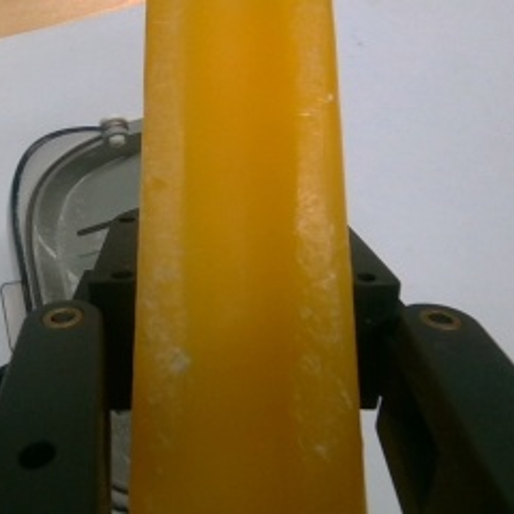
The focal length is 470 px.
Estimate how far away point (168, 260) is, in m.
0.075
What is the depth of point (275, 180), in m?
0.077
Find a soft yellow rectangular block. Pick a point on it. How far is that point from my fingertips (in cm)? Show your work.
Where the fingertips would meet: at (236, 265), depth ≈ 11.2 cm
Soft yellow rectangular block: at (247, 435), depth ≈ 7.0 cm
Forward = object depth − fingertip depth = 7.0 − 11.2 = -4.2 cm
Right of the fingertips ≈ -0.2 cm
Down from the fingertips ≈ 2.5 cm
Distance = √(forward² + right² + down²) = √((-4.2)² + (-0.2)² + 2.5²) = 4.9 cm
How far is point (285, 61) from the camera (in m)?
0.081
